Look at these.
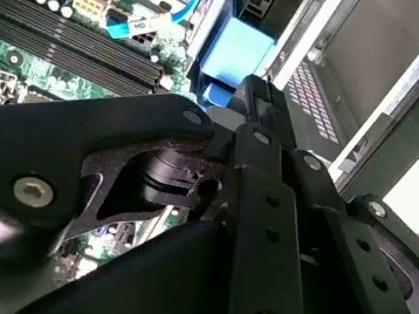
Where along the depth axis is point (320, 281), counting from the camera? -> Approximately 9.1 cm.
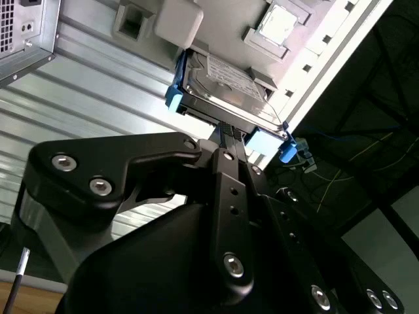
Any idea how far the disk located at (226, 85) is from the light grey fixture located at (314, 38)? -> My estimate is 16.5 cm.
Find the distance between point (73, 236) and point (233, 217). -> About 4.6 cm.
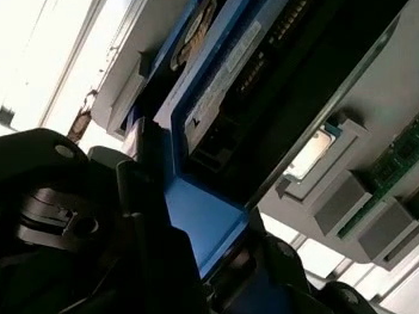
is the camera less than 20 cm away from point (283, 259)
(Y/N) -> Y.
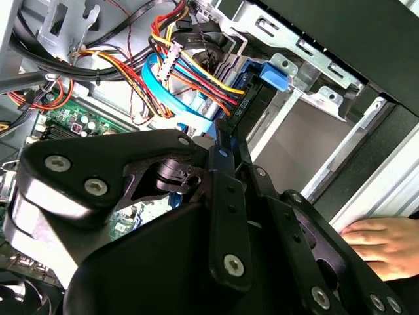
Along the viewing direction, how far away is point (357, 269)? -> Maybe 8.8 cm.
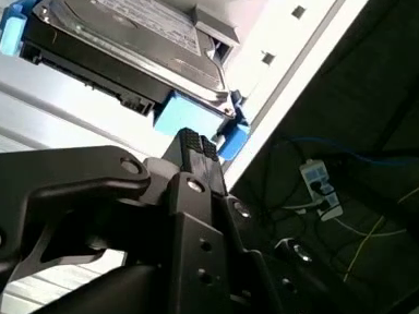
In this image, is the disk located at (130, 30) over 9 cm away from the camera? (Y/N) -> Y.
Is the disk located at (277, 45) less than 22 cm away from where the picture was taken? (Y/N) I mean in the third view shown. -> Y.
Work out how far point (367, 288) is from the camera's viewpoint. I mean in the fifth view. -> It's about 170.2 cm away.
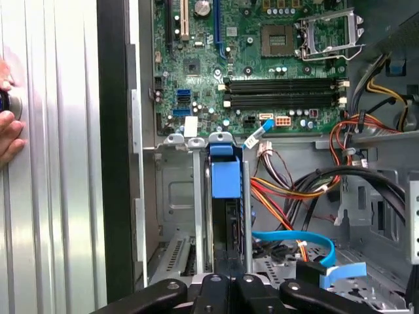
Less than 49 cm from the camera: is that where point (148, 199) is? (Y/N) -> Y.
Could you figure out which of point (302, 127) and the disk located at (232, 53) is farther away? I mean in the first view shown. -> Point (302, 127) is the more distant one.
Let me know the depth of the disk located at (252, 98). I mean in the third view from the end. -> Maybe 15.5 cm.
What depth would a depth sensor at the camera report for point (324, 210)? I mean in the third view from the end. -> It's 16.8 cm away.
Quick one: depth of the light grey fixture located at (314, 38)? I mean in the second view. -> Looks like 32.1 cm.
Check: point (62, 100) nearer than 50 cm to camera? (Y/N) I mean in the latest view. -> Y.
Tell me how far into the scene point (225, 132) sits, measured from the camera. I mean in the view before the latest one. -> Looks like 21.1 cm.
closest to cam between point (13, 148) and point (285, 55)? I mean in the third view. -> Point (13, 148) is closest.
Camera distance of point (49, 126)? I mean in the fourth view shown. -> Roughly 28.6 cm.
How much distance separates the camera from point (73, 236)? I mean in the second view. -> Roughly 6.7 cm from the viewpoint.
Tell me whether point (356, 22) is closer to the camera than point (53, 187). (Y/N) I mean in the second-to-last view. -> N.
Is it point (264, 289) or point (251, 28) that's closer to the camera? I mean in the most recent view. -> point (264, 289)
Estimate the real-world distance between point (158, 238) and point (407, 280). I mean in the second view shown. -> 183.3 cm or so.
